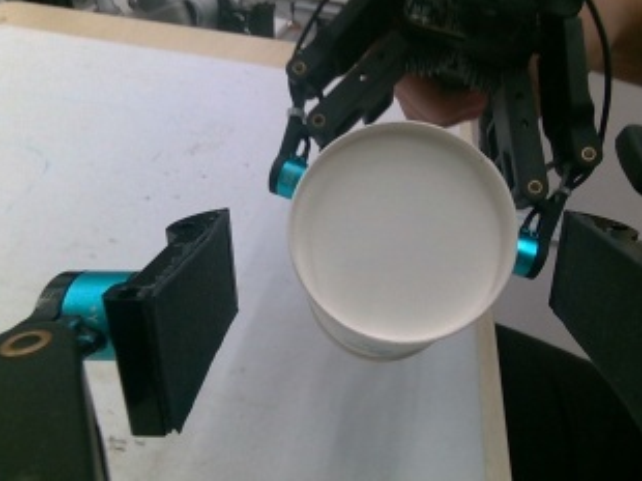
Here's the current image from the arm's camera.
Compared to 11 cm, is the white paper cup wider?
Nope

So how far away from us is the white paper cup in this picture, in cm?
11.6

